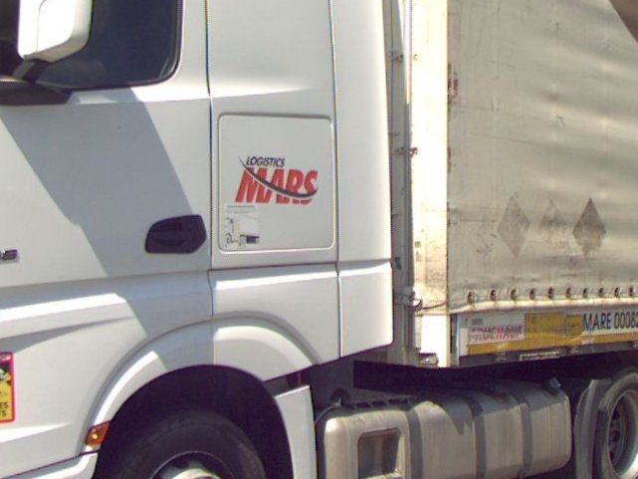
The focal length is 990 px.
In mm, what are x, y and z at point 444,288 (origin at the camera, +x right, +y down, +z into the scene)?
(651, 253, 5312)

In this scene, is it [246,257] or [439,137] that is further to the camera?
[439,137]

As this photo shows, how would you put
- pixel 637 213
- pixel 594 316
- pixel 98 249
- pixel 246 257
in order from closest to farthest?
pixel 98 249 → pixel 246 257 → pixel 594 316 → pixel 637 213

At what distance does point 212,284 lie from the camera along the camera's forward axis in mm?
4215

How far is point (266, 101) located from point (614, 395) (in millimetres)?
3246

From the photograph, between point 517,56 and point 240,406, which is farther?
point 517,56

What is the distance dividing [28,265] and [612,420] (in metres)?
4.21

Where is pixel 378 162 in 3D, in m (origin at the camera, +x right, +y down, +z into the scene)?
(0.29, -0.37, 5.00)

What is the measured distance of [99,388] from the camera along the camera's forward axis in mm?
3770

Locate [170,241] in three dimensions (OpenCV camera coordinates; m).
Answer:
(-0.62, 0.01, 4.06)

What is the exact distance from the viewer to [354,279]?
4835 mm

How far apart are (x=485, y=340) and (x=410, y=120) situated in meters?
1.21

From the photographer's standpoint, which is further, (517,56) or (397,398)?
(517,56)

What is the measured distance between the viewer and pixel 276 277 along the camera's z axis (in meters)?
4.49

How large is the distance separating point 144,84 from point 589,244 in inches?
128

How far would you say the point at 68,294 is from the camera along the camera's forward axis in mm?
3776

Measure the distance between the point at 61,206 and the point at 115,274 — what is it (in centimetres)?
35

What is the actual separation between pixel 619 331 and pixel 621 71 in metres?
1.60

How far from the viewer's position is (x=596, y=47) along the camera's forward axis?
6358 mm

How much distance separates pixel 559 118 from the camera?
6.03 meters

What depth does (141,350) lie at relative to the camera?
3.92 metres

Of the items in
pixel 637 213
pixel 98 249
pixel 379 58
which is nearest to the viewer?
pixel 98 249

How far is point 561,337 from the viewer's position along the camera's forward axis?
239 inches
